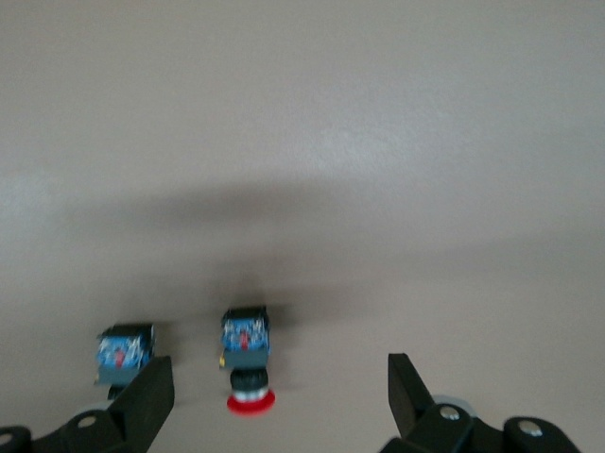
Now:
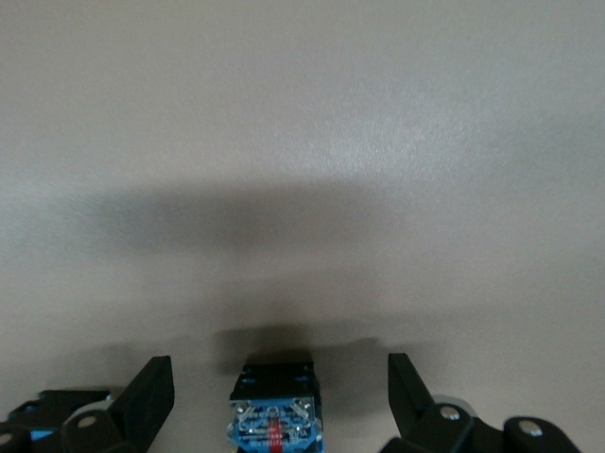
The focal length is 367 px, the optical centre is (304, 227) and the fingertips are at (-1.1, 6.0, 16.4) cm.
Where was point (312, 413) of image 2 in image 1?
[266, 328]
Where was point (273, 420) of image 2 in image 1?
[243, 331]
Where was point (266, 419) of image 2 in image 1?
[241, 332]
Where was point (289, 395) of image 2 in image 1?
[251, 317]
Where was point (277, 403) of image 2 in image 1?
[245, 322]
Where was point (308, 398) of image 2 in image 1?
[260, 319]
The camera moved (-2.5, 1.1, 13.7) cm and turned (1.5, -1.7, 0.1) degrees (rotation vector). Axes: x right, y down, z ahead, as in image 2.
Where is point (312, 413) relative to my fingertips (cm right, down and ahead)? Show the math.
Same point in image 1: (266, 328)
Lens distortion: small
With the camera's turn undone = (266, 328) rotated by (-1.5, 1.7, -0.1) degrees = (277, 338)
Shift in y = 338 − 413 = -75 px
Pixels from centre = 338 − 227 = 111 px
Depth = (focal length × move down − pixels from centre × move ahead) ÷ shift = (367 × 1.1 − 111 × 13.7) ÷ (-75) = (403.7 − 1520.7) ÷ (-75) = -1117 ÷ (-75) = 14.9 cm
Right of the camera = (x − centre x) × depth ÷ focal length = (312 − 304) × 14.9 ÷ 367 = 0.3 cm
Down from the camera = (y − centre y) × depth ÷ focal length = (413 − 227) × 14.9 ÷ 367 = 7.6 cm
Offset = (right, down, depth) − fingertips = (0.3, 7.6, 14.9) − (-1.1, 6.0, 16.4) = (1.4, 1.6, -1.5) cm
Is that point where the fingertips would close? maybe
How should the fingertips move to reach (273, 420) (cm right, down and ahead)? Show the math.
Same point in image 1: (243, 331)
Lens distortion: small
With the camera's turn undone = (243, 331) rotated by (-1.5, 1.7, -0.1) degrees = (254, 341)
Shift in y = 341 − 420 = -79 px
Pixels from centre = 341 − 227 = 114 px
Depth = (focal length × move down − pixels from centre × move ahead) ÷ shift = (367 × 1.1 − 114 × 13.7) ÷ (-79) = (403.7 − 1561.8) ÷ (-79) = -1158.1 ÷ (-79) = 14.7 cm
Right of the camera = (x − centre x) × depth ÷ focal length = (273 − 304) × 14.7 ÷ 367 = -1.2 cm
Down from the camera = (y − centre y) × depth ÷ focal length = (420 − 227) × 14.7 ÷ 367 = 7.7 cm
Offset = (right, down, depth) − fingertips = (-1.2, 7.7, 14.7) − (-1.1, 6.0, 16.4) = (-0.1, 1.7, -1.7) cm
Is that point where the fingertips would close? maybe
